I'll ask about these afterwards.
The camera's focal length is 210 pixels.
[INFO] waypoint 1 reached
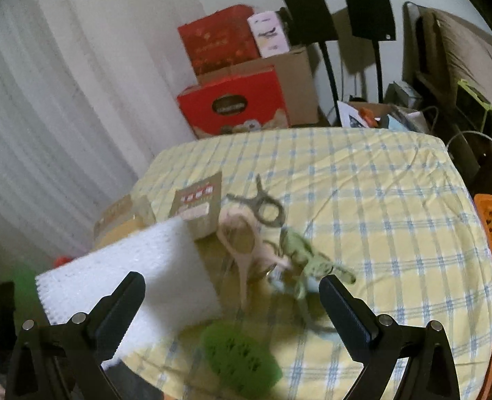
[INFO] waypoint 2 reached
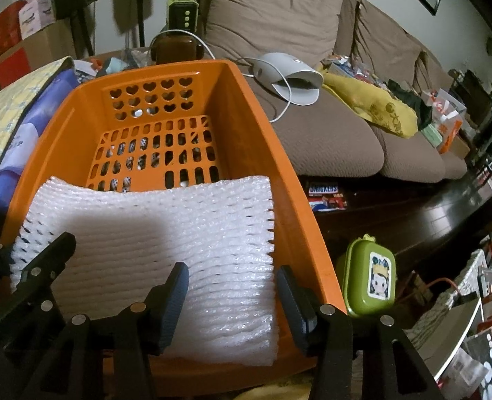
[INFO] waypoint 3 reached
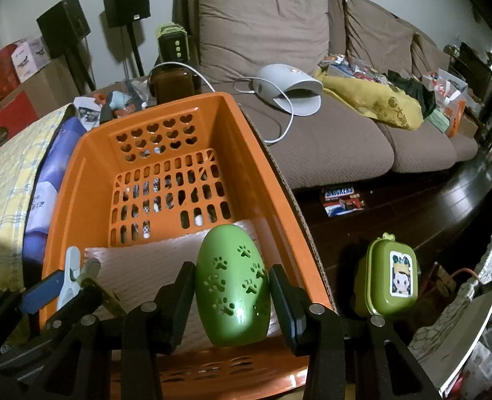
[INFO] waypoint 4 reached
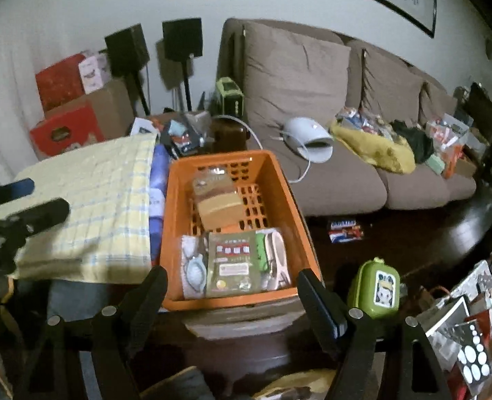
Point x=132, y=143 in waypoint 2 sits 24.6 centimeters from the camera.
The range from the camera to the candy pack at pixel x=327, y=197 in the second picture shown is 87.0 centimeters.
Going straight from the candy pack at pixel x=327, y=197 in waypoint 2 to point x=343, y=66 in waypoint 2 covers 55.0 centimeters.
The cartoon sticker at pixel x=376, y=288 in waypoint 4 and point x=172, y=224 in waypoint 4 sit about 70.8 centimeters from each other.
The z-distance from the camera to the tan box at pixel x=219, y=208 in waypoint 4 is 38.8 centimeters.
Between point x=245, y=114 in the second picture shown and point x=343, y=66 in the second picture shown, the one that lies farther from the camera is point x=343, y=66 in the second picture shown.
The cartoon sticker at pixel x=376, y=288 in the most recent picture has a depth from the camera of 60.2 centimeters.
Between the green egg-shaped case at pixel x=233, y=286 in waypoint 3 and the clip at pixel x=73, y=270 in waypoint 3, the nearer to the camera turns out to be the green egg-shaped case.
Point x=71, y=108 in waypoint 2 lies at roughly 18.3 centimeters from the camera.
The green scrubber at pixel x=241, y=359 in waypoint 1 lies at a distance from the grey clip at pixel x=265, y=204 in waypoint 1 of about 17.3 centimeters.
